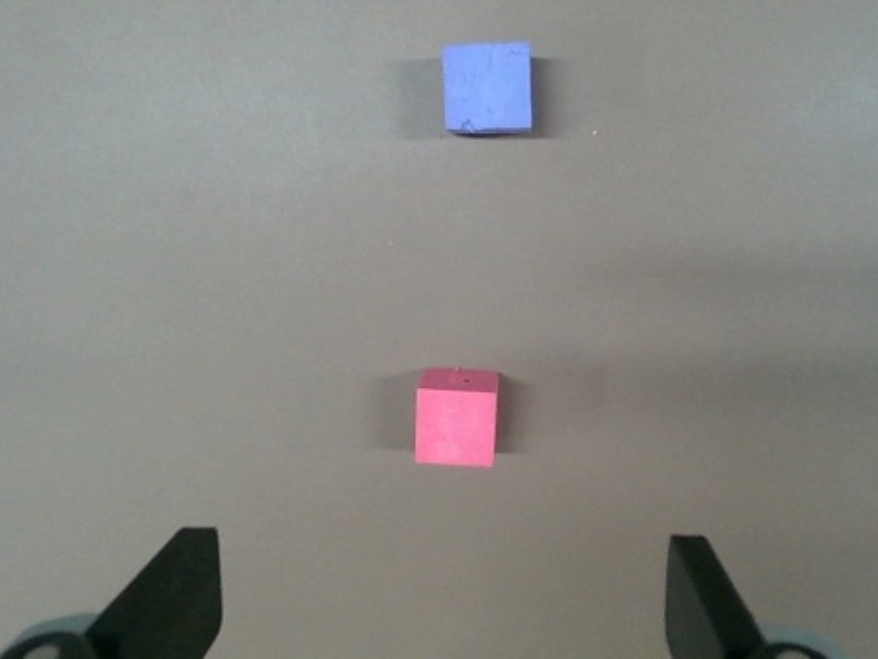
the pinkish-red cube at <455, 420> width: 62 mm
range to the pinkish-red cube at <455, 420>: 570 mm
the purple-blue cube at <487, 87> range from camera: 531 mm
